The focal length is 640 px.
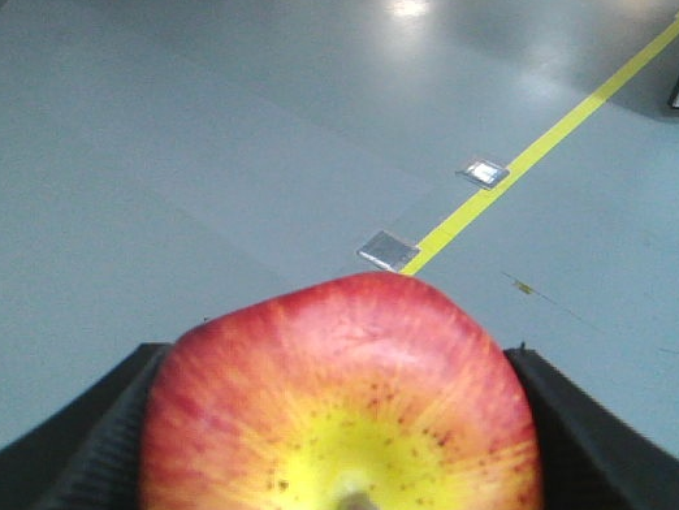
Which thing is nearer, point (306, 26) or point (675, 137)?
point (675, 137)

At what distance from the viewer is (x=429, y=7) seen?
264.2 centimetres

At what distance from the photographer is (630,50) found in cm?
241.9

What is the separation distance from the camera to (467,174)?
1840 millimetres

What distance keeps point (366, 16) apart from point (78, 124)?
4.017 ft

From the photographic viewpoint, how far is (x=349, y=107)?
2.073 m

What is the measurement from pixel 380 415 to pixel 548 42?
2620 millimetres

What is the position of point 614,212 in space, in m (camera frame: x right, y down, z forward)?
(0.742, -0.115, 1.737)

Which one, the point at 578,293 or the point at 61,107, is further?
the point at 61,107

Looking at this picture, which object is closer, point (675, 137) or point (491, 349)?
point (491, 349)

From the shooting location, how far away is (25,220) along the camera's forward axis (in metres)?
1.644

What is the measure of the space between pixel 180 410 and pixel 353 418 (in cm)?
2.6

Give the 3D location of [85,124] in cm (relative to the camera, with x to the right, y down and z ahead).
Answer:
(-77.4, -39.9, 195.1)

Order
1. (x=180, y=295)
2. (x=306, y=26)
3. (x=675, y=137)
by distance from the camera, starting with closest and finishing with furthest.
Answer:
(x=180, y=295) < (x=675, y=137) < (x=306, y=26)

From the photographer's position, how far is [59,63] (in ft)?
7.212

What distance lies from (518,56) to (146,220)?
59.04 inches

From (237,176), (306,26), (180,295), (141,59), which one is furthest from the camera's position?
(306,26)

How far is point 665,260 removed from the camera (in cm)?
161.3

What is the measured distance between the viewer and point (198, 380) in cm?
10.0

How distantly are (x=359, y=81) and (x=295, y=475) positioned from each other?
2.194 meters

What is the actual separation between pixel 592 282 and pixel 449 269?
0.340m

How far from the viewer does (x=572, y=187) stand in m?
1.809

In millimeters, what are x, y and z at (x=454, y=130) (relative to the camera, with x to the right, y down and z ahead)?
(360, -390, 1997)
